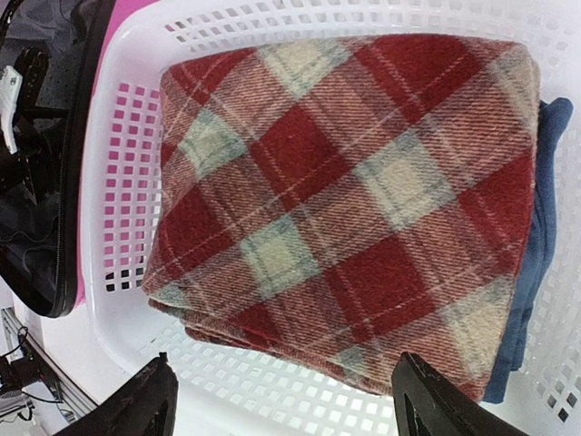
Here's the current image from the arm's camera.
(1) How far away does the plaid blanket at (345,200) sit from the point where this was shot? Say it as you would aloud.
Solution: Eighteen centimetres
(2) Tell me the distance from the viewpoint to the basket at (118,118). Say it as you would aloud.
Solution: Twenty centimetres
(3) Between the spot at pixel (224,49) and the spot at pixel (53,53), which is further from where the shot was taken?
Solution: The spot at pixel (53,53)
